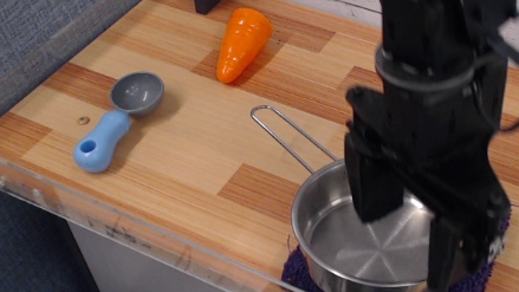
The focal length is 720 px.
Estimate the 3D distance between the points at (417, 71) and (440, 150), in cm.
4.2
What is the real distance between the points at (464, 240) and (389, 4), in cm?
10.1
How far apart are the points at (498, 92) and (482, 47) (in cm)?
2.4
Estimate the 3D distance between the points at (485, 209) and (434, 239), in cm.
3.5
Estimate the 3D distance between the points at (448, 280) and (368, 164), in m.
0.07
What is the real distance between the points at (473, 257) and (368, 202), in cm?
6.0
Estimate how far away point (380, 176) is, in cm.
35.2
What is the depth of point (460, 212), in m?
0.30
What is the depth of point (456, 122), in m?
0.30
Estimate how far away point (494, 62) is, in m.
0.29
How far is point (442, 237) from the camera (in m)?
0.30
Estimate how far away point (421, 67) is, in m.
0.27
